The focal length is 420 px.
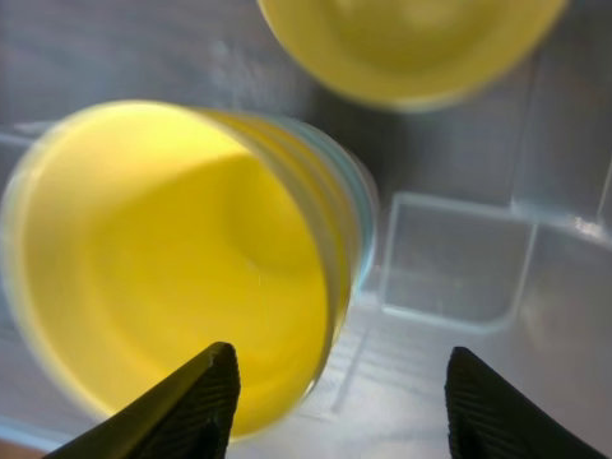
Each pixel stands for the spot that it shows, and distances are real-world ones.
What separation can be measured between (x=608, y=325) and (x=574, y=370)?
3.2cm

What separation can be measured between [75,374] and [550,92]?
0.747ft

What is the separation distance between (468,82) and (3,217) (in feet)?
1.051

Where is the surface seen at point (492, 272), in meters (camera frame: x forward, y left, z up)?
(0.223, -0.104, -0.024)

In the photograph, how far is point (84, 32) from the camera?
25.8 cm

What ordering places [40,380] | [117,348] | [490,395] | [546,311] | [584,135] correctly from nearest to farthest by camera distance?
1. [490,395]
2. [117,348]
3. [584,135]
4. [546,311]
5. [40,380]

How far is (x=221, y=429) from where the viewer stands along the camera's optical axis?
9.5 centimetres

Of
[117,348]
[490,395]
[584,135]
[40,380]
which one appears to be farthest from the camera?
[40,380]

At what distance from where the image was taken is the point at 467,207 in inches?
8.63

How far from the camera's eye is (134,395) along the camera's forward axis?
114mm

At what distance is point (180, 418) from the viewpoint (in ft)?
0.248

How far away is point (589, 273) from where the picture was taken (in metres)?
0.210

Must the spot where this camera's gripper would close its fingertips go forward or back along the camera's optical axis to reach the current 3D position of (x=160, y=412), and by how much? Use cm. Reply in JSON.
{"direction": "back", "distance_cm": 2.4}

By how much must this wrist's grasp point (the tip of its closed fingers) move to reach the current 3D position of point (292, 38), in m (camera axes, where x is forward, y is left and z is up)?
(0.070, 0.012, 0.110)

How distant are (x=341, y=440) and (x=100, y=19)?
0.991 feet

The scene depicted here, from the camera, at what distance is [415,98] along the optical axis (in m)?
0.155

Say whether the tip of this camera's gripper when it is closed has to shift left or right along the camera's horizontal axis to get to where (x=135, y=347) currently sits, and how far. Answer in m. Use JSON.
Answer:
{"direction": "left", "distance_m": 0.056}

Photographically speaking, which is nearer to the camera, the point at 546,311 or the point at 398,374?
the point at 546,311

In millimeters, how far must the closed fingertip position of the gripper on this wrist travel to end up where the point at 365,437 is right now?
202

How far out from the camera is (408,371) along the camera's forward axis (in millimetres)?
249

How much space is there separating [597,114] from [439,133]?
3.04 inches

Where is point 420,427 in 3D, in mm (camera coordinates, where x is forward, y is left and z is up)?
(255, -72, -125)

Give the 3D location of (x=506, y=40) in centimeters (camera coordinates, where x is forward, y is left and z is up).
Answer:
(15.4, -7.8, 7.4)

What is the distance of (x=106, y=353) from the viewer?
11.8cm

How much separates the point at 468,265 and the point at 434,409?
95 mm

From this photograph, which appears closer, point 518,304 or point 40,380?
point 518,304

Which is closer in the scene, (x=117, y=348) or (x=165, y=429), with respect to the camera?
(x=165, y=429)
